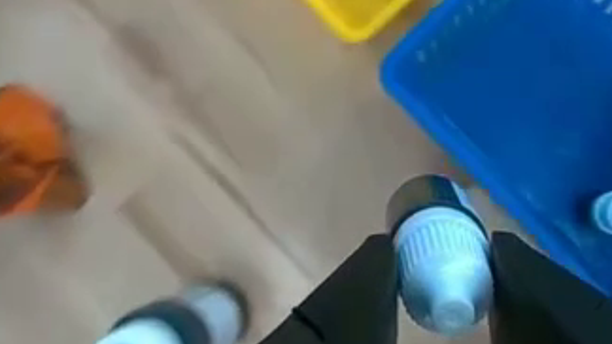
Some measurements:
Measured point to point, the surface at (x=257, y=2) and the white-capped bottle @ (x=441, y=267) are 23.5 cm apart.
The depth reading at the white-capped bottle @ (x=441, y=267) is 9.1 cm.
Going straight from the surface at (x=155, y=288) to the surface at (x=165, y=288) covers 0.5 cm.
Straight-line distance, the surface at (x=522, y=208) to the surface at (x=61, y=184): 20.1 cm.
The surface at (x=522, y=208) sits 23.0 cm from the camera.
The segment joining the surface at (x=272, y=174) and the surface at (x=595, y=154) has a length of 15.2 cm.
